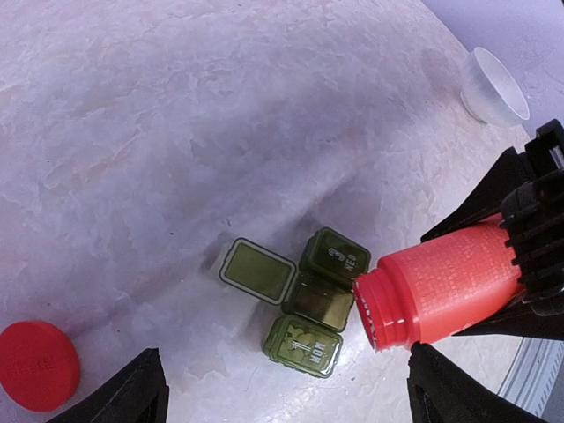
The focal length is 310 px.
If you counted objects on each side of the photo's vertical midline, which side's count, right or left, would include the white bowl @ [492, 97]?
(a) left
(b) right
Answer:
(b) right
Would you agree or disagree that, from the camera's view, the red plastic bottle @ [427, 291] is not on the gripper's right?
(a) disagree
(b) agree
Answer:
(a) disagree
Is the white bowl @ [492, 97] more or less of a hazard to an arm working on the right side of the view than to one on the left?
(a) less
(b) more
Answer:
(b) more
